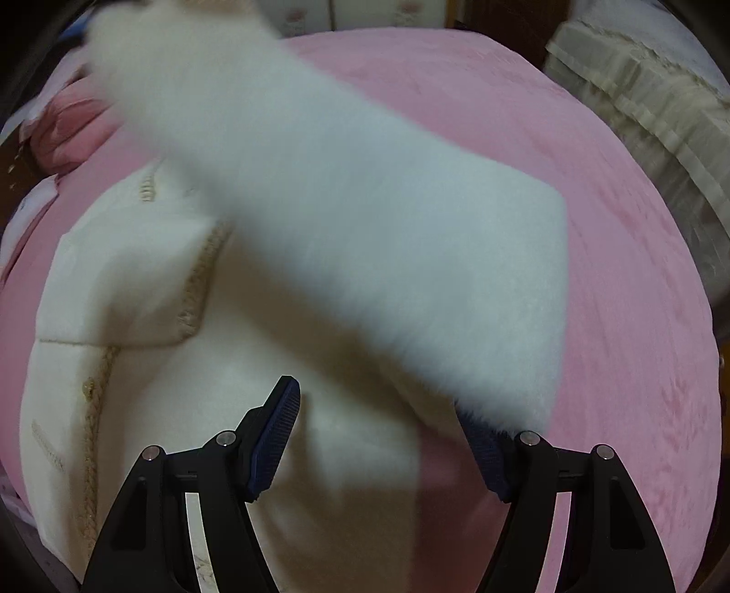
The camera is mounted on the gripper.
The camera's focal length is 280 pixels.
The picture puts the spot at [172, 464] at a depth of 6 centimetres.
